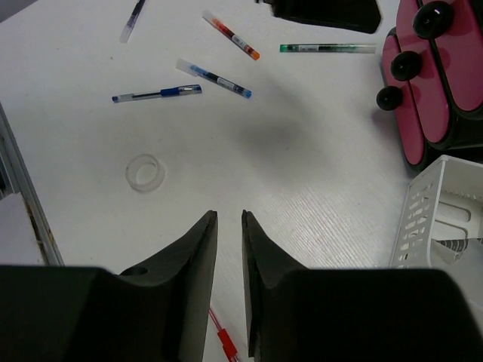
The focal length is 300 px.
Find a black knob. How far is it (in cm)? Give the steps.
Location: (406, 65)
Edges: (406, 51), (406, 80)
Size in the image = 80 - 51 = 29 px
Actual size ~ 2.9 cm
Depth = focal length * actual size / size in the image = 300 * 2.9 / 29 = 30.0 cm
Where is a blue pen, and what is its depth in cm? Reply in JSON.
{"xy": [183, 65], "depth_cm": 48.1}
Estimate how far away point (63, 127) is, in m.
0.48
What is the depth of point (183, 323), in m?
0.06
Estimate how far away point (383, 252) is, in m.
0.35
